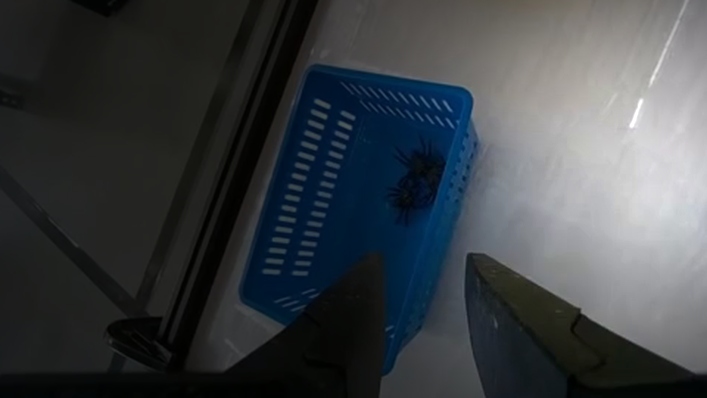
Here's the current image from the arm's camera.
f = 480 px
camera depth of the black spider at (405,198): 30.3 cm
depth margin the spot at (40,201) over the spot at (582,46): 207.9 cm
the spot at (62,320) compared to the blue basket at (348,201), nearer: The blue basket at (348,201)
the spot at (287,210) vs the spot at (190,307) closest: The spot at (287,210)
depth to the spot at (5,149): 262.0 cm
